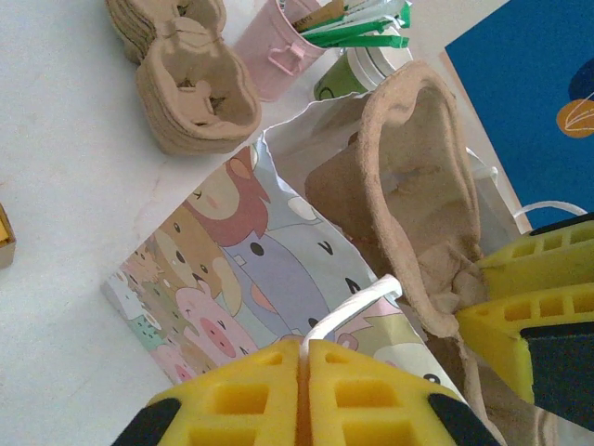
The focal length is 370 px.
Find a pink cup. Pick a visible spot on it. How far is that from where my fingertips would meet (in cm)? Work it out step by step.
Where the fingertips would meet: at (303, 358), depth ≈ 9.4 cm
Pink cup: at (273, 50), depth ≈ 42.4 cm
Forward = object depth - fingertip depth = 42.4 - 9.4 = 33.0 cm
Right of the fingertips ≈ -3.0 cm
Down from the fingertips ≈ -23.5 cm
Distance = sqrt(forward^2 + right^2 + down^2) = sqrt(33.0^2 + (-3.0)^2 + (-23.5)^2) = 40.6 cm
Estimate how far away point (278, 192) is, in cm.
12.5
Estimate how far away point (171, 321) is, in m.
0.240
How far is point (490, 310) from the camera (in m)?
0.150
